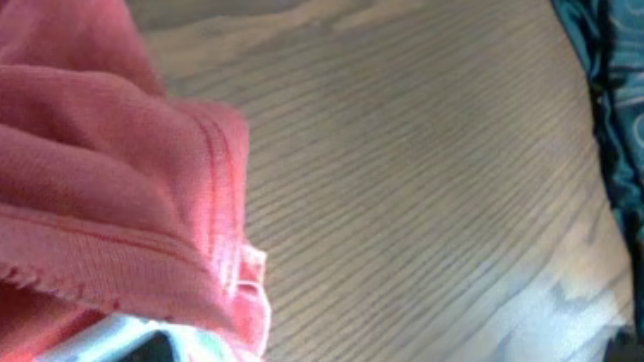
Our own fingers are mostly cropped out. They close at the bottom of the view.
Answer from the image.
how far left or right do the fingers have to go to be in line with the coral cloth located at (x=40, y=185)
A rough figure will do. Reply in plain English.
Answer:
The lateral shift required before the jaws line up with the coral cloth located at (x=40, y=185) is 2 in left.
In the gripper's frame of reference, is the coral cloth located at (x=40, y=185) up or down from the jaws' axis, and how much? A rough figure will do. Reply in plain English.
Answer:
Aligning the fingers with the coral cloth located at (x=40, y=185), as seen in the wrist camera, takes a vertical move of 1 in up.
